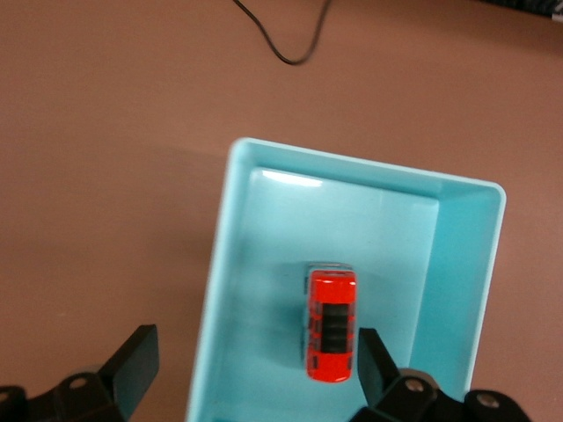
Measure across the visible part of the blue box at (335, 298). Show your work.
Physical size ≈ 23.9 cm
Opposite edges: (208, 278), (482, 323)
Apparent size = √((482 − 208)² + (323 − 278)²) = 278 px
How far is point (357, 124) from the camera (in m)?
0.392
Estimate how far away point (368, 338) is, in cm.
13.6
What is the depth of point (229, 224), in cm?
30.4
